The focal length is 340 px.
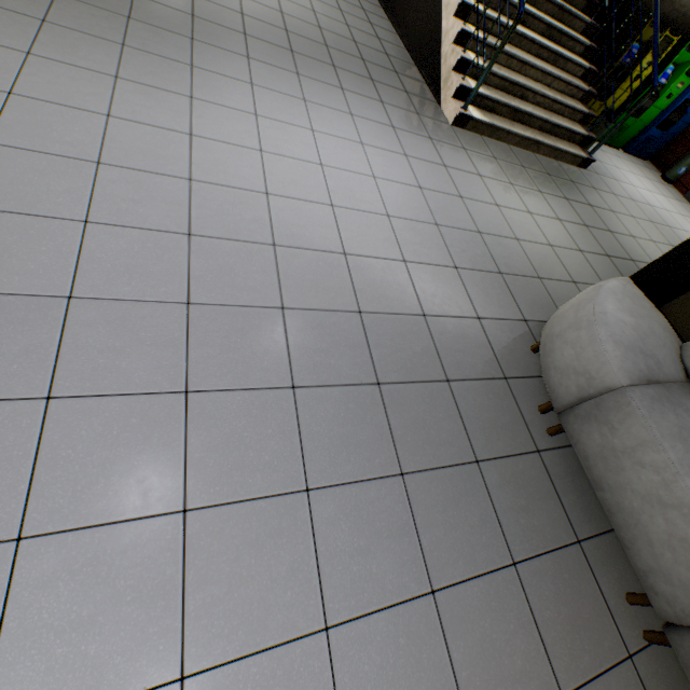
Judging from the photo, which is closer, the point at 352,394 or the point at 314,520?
the point at 314,520

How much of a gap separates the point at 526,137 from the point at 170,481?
5.73 meters

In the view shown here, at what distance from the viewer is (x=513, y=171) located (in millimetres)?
4355

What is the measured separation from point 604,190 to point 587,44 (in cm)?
218

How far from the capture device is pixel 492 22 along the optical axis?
4504 millimetres

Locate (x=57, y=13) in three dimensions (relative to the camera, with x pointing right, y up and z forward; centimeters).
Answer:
(-221, 255, 266)

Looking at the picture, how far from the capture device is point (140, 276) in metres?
1.79

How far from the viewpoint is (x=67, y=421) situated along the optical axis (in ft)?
4.47

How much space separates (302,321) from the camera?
2.01 m

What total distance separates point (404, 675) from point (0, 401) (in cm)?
188

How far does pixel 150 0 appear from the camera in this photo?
10.7ft

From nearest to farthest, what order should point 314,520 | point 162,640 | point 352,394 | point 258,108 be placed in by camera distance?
point 162,640 → point 314,520 → point 352,394 → point 258,108

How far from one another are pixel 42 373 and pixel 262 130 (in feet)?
7.96

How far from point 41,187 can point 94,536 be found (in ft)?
5.92

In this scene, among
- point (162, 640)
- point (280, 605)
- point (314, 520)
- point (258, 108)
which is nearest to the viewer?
point (162, 640)

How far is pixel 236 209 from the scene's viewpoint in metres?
2.28

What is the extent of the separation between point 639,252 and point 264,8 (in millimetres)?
5611

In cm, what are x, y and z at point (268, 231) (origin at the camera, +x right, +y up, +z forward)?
(-50, 75, 229)

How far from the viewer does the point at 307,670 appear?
124 centimetres

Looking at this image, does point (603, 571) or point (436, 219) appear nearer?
point (603, 571)

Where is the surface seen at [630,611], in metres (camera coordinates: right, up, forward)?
(1.51, -1.41, 1.82)

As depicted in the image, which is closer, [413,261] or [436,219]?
[413,261]

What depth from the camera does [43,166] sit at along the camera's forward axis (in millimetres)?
1915
